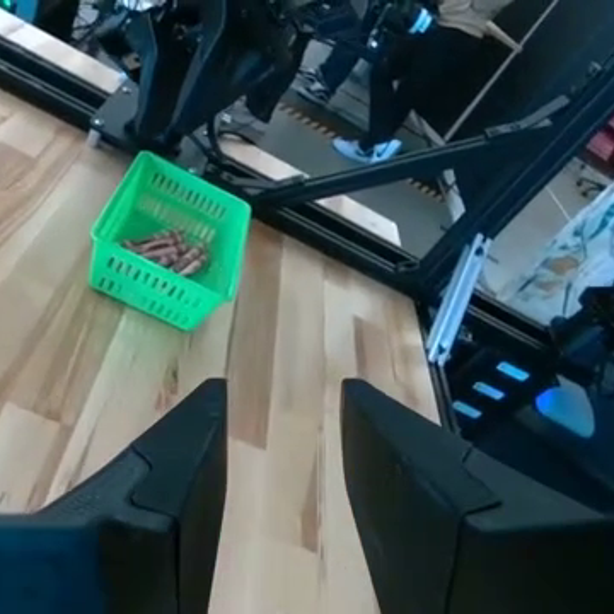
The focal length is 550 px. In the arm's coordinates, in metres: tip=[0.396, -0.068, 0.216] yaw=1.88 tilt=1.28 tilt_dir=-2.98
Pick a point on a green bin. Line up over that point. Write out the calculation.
Green bin: at (164, 198)
Spot straight below the gripper: below the image
Error right in the image ≈ -0.002 m
Error up in the image ≈ 0.399 m
Image right, in the arm's axes = (cos(yaw), sin(yaw)) = (cos(1.88), sin(1.88)) = (-0.304, 0.953)
Image up, in the arm's axes = (-sin(yaw), cos(yaw)) = (-0.953, -0.304)
Move = error right × image right + error up × image up = -0.002 × (-0.304, 0.953) + 0.399 × (-0.953, -0.304) = (-0.380, -0.123) m
Target = tip + move = (0.396, -0.068) + (-0.380, -0.123) = (0.016, -0.191) m
Distance to move = √((-0.380)² + (-0.123)²) = 0.399 m
Lined up before the move (within 0.02 m)? 0.399 ≥ 0.02, so no
